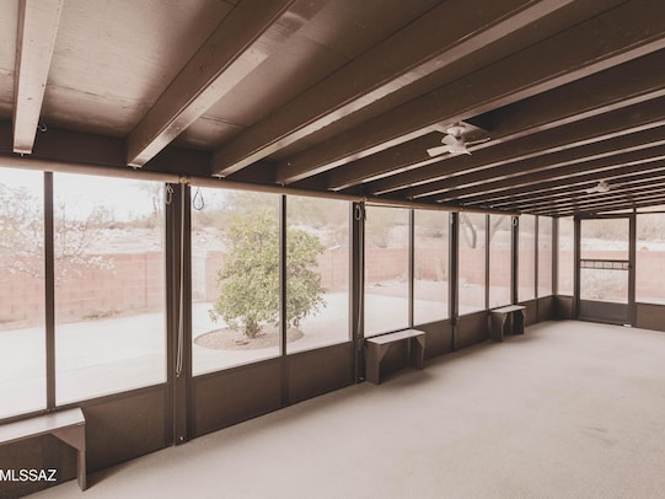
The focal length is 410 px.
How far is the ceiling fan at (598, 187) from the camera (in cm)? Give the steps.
Opposite edges: (585, 191), (610, 189)
True size ~ 30.5 cm
Apparent size = sqrt((610 - 585)**2 + (191 - 189)**2) = 25 px
Depth = focal length * true size / apparent size = 410 * 30.5 / 25 = 500.2 cm
